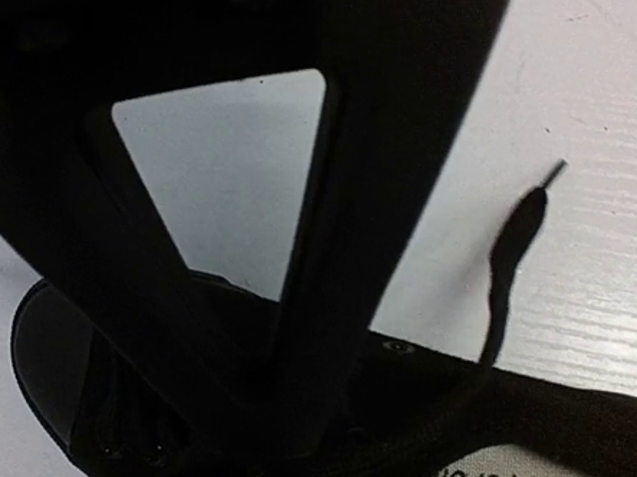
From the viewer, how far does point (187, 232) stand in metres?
0.198

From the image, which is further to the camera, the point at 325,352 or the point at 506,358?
the point at 506,358

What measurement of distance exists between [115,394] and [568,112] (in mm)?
183

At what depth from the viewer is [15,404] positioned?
203 millimetres

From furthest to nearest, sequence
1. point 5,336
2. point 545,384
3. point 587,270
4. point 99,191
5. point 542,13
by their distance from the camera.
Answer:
point 5,336, point 542,13, point 587,270, point 545,384, point 99,191

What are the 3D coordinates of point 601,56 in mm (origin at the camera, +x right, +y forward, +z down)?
(115, 164, -69)

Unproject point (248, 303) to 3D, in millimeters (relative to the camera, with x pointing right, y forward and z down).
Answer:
(-20, 139, 19)

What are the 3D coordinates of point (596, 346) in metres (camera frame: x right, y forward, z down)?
(0.092, 0.142, 0.036)

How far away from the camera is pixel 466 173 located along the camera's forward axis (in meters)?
0.170

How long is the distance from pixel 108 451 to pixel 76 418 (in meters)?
0.017

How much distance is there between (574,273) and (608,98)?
0.226 ft

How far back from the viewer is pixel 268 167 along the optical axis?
195 millimetres

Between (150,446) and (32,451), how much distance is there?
11.2 cm

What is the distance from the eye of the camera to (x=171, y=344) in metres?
0.060

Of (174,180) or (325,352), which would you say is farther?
(174,180)

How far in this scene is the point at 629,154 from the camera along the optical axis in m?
0.153

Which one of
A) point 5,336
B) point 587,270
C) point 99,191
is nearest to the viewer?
point 99,191

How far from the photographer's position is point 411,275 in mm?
167

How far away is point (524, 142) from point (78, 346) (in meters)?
0.173

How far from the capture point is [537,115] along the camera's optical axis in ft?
0.548

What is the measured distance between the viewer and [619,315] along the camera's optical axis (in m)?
0.142

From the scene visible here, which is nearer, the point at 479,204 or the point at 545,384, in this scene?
the point at 545,384
